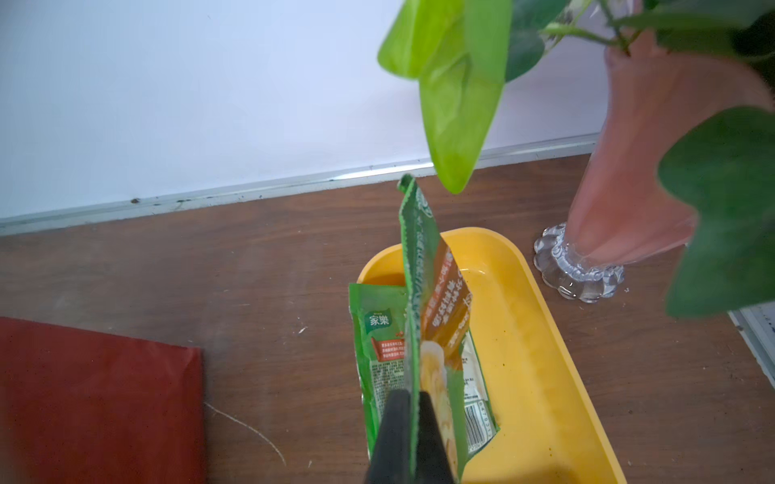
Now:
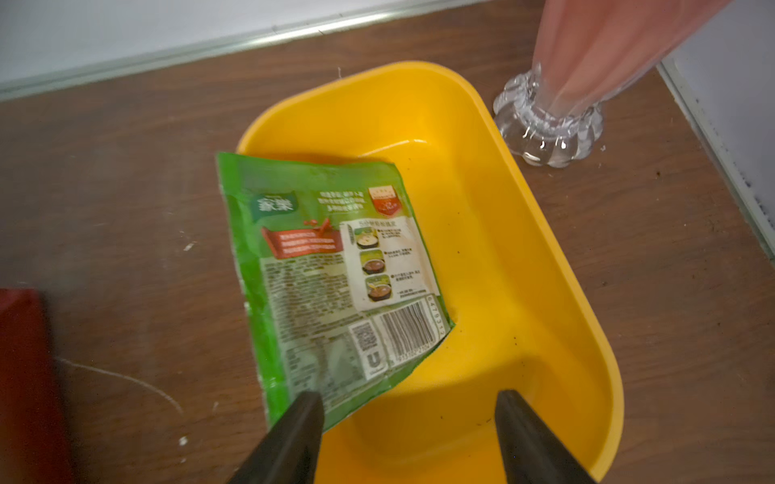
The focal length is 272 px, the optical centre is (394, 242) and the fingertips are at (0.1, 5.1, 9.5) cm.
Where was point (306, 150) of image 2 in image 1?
[396, 274]
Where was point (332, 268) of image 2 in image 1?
[414, 374]
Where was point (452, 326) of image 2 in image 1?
[497, 429]
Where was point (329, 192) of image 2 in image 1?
[411, 309]
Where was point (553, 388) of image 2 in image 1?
out of view
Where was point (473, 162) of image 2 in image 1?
[518, 300]
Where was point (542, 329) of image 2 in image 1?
[572, 447]
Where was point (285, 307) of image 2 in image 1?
[385, 402]
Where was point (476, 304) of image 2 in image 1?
[517, 414]
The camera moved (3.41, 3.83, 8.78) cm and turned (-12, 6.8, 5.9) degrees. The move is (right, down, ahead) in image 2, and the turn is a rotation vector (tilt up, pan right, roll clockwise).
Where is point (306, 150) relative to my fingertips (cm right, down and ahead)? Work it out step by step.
Match in image 1: (396, 274)
Lens distortion: small, but non-square pixels can throw off triangulation
Depth: about 21.2 cm
Right of the camera: about -6.9 cm
Down from the camera: about -6.7 cm
From the fingertips = (right, down, depth) - fingertips = (-6.9, -6.7, 21.2) - (0.1, 5.1, 9.5) = (-7.0, -11.8, 11.7) cm
Between the fingers? no
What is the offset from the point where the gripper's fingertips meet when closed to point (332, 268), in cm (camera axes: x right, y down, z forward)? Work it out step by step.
Match in image 1: (414, 374)
Lens distortion: small
With the camera's turn undone = (414, 374) rotated by (12, -6.8, -5.9) degrees = (391, 308)
Shift in x = 391 - 332 = 59 px
Pixels from centre = 391 - 394 = -3 px
Depth = (focal length * move right - pixels from centre * move ahead) / shift = (272 * 3.41 - (-3) * 8.78) / 59 = (927.52 - (-26.34)) / 59 = 953.86 / 59 = 16.2 cm
Right of the camera = (x - centre x) * depth / focal length = (332 - 394) * 16.2 / 272 = -3.7 cm
Down from the camera = (y - centre y) * depth / focal length = (268 - 242) * 16.2 / 272 = 1.5 cm
From the fingertips = (right, down, depth) - fingertips = (-3.7, 1.5, 16.2) - (0.1, 5.1, 9.5) = (-3.8, -3.6, 6.7) cm
Between the fingers? no
